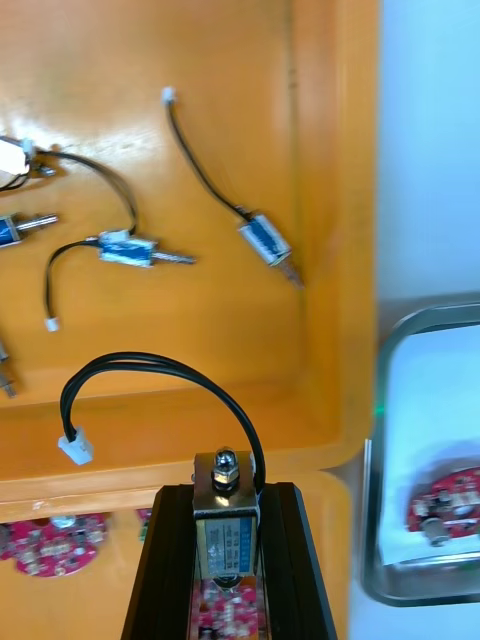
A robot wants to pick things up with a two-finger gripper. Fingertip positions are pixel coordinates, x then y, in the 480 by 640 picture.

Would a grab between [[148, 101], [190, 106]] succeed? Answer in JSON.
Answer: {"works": true}

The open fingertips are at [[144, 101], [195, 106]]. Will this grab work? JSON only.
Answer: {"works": true}

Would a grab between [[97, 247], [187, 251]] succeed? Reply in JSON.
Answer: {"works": false, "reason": "too_narrow"}

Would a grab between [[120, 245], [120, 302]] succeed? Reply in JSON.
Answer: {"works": false, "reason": "finger_hits_object"}

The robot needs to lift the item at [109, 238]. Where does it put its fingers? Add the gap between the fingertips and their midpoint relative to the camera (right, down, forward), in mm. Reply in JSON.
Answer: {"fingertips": [[131, 207], [131, 278]], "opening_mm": 41, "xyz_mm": [-57, -38, 225]}

